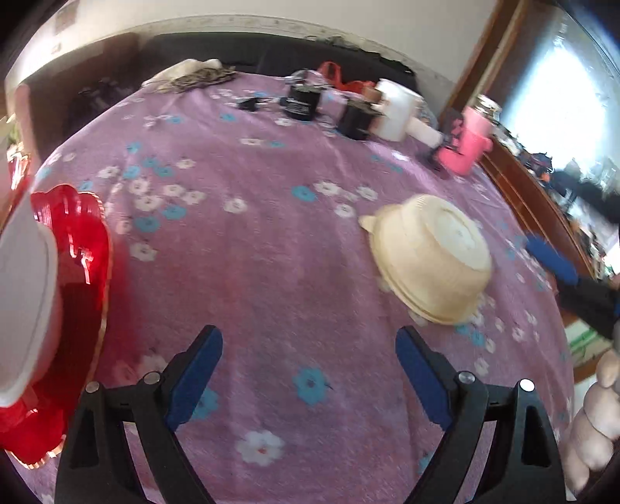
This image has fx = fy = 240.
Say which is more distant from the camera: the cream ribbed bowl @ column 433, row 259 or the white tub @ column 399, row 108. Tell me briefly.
the white tub
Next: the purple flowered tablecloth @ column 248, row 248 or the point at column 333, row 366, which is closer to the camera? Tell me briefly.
That's the point at column 333, row 366.
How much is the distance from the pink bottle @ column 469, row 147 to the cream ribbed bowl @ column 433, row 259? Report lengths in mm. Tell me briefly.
That's roughly 366 mm.
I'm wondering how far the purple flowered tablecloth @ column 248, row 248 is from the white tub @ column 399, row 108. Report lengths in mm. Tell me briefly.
Estimated: 363 mm.
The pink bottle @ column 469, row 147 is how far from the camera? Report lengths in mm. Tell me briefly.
352 mm.
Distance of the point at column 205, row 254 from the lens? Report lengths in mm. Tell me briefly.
166 mm from the camera.
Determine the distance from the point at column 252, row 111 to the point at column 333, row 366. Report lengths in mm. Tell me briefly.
376 mm or so.
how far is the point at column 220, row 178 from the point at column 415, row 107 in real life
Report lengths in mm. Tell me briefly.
Straight line: 366 mm.
